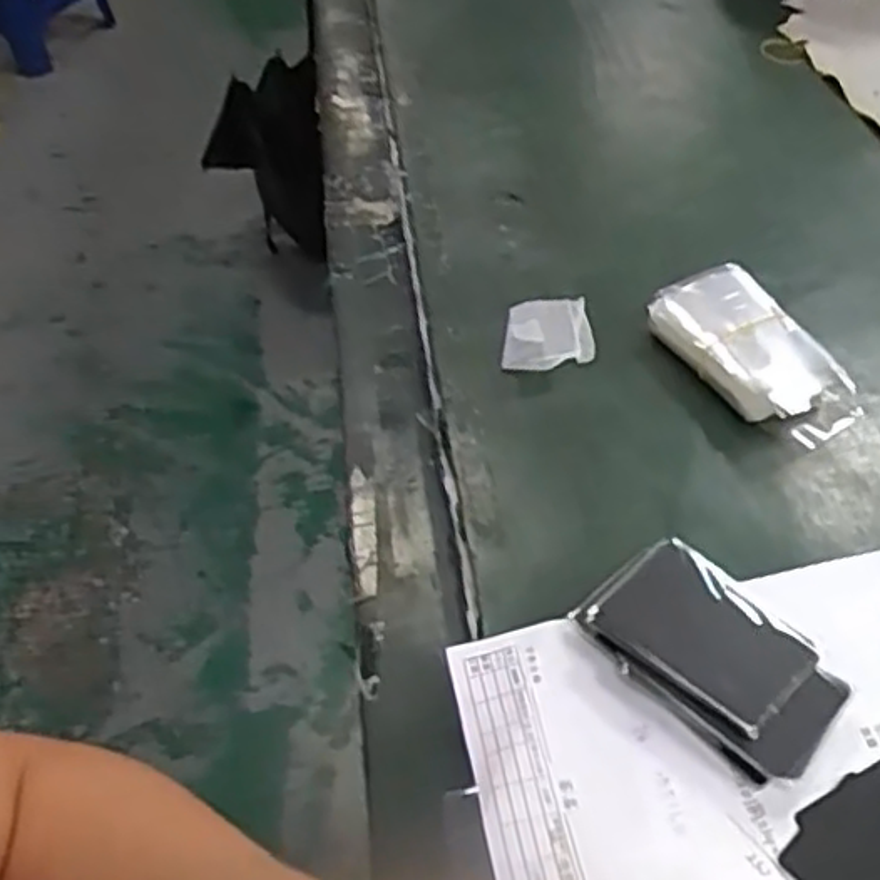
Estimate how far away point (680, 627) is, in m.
0.436
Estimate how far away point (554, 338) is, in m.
0.590
